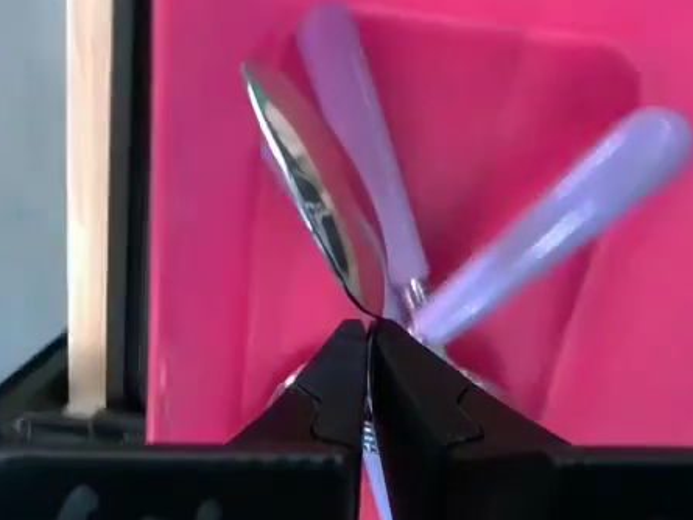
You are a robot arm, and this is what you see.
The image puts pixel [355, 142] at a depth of 15cm.
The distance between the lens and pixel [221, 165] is 13cm.
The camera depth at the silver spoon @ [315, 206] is 9cm.
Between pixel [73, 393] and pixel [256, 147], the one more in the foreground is pixel [256, 147].
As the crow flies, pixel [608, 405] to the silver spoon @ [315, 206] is 14cm.
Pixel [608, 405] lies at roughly 17cm from the camera.
